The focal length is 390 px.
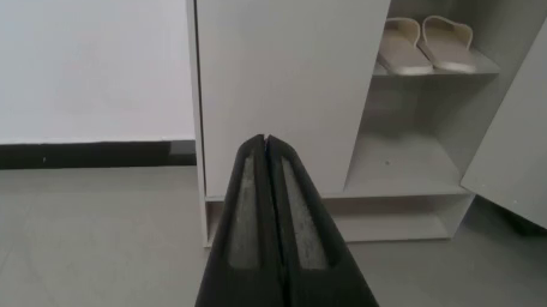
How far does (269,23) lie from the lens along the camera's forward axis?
18.51 inches

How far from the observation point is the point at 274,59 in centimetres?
50.0

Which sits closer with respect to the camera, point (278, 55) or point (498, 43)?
point (278, 55)

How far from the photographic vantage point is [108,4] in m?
0.678

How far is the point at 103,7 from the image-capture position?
2.235 ft

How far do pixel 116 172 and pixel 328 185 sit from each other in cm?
48.9

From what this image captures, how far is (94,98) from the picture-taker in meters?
0.783

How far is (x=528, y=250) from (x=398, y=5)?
535 mm

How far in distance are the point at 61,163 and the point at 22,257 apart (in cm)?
24.4

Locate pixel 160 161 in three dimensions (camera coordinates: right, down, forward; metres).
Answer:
(-0.262, 0.018, 0.890)

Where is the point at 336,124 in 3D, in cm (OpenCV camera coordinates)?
(8.9, -4.2, 58.5)

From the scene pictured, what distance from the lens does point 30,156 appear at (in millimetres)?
835

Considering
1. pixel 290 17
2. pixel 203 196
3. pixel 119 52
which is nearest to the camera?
pixel 290 17

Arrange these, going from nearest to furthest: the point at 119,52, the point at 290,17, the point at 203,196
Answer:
the point at 290,17, the point at 203,196, the point at 119,52

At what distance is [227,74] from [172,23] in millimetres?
287

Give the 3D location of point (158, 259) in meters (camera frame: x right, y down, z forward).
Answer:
(-0.211, 0.194, 0.702)

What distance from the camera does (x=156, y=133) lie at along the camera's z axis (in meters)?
0.854

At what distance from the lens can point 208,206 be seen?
65.6 cm

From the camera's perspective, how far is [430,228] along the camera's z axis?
807 millimetres

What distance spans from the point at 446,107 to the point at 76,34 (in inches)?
27.94

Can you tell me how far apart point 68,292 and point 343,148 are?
51.5 cm

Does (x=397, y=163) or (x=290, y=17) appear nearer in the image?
(x=290, y=17)
